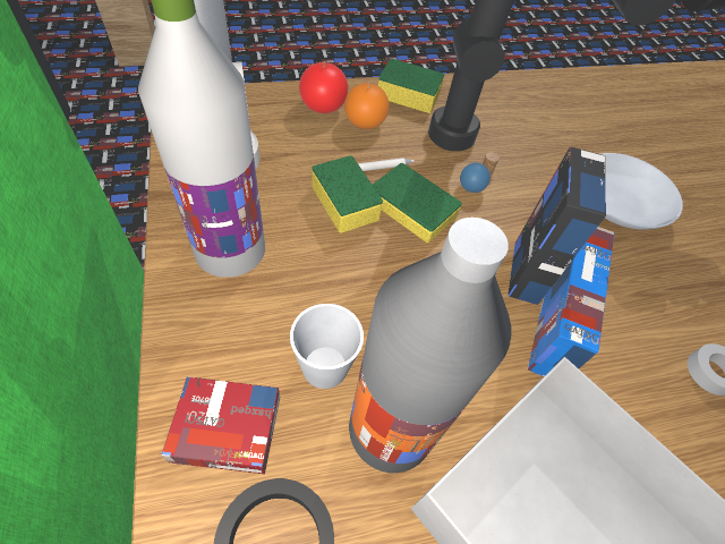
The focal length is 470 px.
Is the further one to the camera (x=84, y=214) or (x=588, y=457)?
(x=84, y=214)

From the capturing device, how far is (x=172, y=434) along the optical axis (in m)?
0.44

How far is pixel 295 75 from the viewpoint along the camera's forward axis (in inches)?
85.83

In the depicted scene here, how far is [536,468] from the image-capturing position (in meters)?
0.47

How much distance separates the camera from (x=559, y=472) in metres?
0.47

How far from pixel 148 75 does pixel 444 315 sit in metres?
0.31

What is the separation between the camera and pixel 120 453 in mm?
843

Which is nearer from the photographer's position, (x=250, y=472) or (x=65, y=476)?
(x=250, y=472)

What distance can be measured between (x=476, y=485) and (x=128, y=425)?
0.72 meters

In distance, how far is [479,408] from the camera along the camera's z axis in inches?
20.03

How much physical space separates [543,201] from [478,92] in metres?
0.22

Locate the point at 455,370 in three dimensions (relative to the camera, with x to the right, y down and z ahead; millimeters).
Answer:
(53, 56, 269)

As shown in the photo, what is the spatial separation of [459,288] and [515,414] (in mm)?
320

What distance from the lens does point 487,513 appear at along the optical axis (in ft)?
1.47

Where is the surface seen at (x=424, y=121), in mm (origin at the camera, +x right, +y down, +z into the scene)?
(102, -248, 780)

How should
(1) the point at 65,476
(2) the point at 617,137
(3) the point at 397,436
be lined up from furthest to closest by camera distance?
1. (2) the point at 617,137
2. (1) the point at 65,476
3. (3) the point at 397,436

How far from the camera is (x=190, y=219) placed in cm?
49.5
